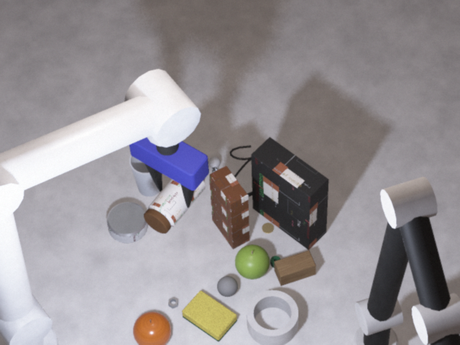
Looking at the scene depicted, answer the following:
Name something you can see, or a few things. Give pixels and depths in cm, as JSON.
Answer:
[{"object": "jar", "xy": [169, 207], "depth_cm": 307.3}]

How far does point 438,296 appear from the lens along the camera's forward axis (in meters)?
2.595

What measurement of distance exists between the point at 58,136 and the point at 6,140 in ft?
2.540

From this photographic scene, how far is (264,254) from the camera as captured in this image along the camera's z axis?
10.582 ft

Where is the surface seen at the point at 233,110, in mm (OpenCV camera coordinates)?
(7, -137, 3496)

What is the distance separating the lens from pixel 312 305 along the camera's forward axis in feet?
10.577

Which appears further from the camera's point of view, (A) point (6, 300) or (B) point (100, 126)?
(A) point (6, 300)

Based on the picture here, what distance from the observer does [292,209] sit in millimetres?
3218

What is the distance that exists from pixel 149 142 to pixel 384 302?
52.9 centimetres

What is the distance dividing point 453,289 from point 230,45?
2.572ft

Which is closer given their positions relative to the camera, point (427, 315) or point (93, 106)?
point (427, 315)

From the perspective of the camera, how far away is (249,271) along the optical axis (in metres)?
3.215

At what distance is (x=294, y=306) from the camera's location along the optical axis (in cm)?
317.0

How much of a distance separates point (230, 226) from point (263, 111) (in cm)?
36.6

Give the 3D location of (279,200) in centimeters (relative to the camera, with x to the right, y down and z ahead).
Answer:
(10.2, 5.6, 323.0)

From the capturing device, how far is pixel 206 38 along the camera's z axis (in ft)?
11.837

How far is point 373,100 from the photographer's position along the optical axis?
3.500 meters

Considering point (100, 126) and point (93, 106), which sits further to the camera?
point (93, 106)
